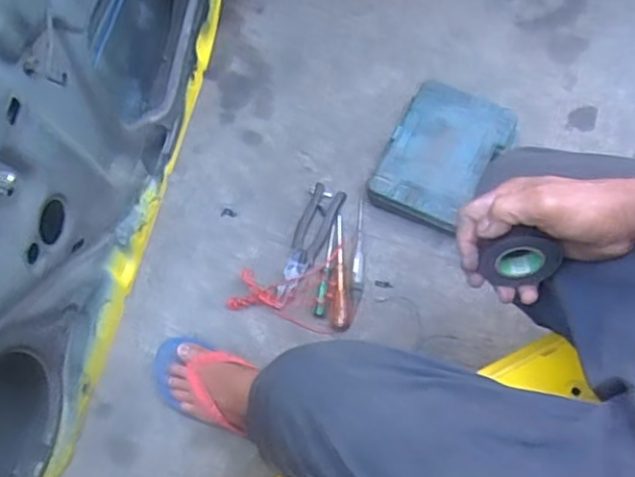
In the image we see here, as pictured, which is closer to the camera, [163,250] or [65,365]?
[65,365]

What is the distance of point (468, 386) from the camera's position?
0.428 meters

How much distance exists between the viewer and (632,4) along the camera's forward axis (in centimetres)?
117.5

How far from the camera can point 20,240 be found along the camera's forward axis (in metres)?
0.502

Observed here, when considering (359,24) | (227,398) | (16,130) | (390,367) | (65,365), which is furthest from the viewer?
(359,24)

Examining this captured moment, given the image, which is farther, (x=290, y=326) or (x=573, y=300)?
(x=290, y=326)

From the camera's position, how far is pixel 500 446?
385 mm

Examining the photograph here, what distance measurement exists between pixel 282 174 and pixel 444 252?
30.0 cm

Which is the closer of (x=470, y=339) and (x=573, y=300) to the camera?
(x=573, y=300)

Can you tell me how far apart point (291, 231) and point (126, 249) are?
0.417 metres

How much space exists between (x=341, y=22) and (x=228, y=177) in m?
0.378

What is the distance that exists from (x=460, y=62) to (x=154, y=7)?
570mm

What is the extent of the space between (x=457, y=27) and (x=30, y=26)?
0.875 metres

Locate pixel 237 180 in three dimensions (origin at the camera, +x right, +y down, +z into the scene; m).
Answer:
(-0.135, -0.098, 1.083)

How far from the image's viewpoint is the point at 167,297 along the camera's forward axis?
1.004 meters

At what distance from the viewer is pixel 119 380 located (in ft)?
3.120

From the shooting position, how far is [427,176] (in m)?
1.000

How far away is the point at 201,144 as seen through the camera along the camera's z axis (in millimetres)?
1107

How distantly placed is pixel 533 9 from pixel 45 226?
986 millimetres

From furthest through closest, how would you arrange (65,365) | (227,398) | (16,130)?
(227,398), (65,365), (16,130)

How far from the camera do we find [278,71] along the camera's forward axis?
3.816 ft

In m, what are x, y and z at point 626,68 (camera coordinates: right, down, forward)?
(0.538, -0.294, 1.113)

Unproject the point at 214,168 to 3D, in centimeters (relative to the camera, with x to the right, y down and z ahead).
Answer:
(-17.5, -11.8, 109.0)
